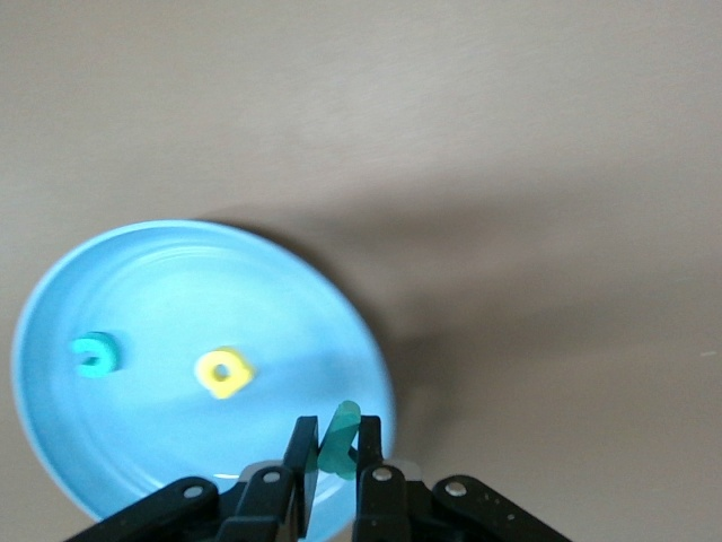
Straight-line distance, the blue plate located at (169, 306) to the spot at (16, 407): 12.8 cm.
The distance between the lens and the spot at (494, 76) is 19.5 cm.
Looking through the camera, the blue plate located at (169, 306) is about 23.0 cm away.
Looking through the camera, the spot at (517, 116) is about 19.9 cm away.
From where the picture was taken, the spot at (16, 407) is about 26.1 cm away.
